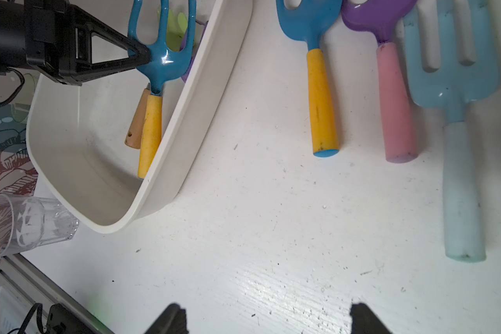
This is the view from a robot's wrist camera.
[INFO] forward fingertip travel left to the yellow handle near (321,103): 7.6 inches
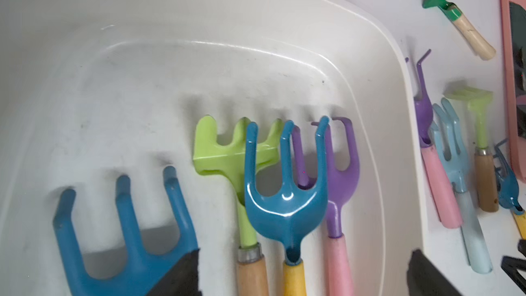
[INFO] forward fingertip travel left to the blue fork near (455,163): 9.3 inches
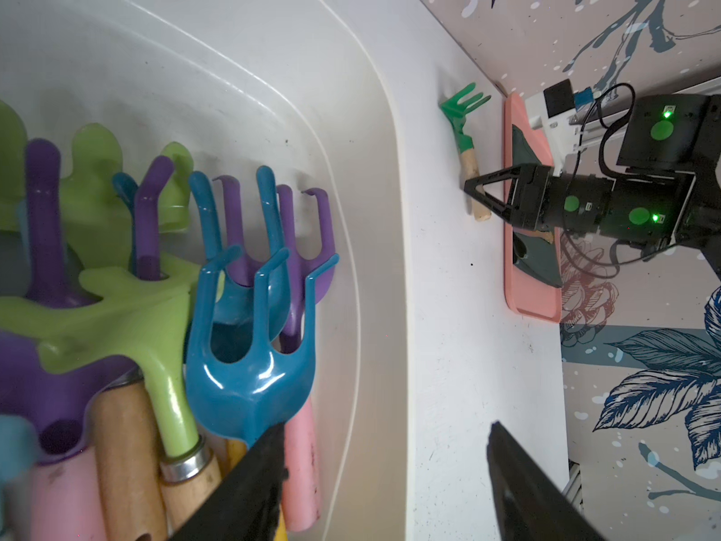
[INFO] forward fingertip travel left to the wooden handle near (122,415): 1.1 inches
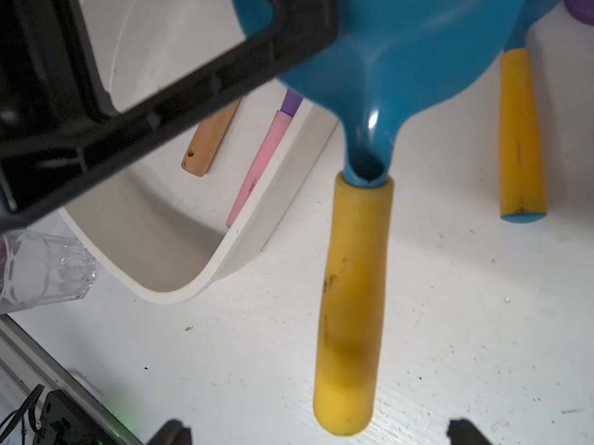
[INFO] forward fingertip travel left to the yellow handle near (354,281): 1.0 inches
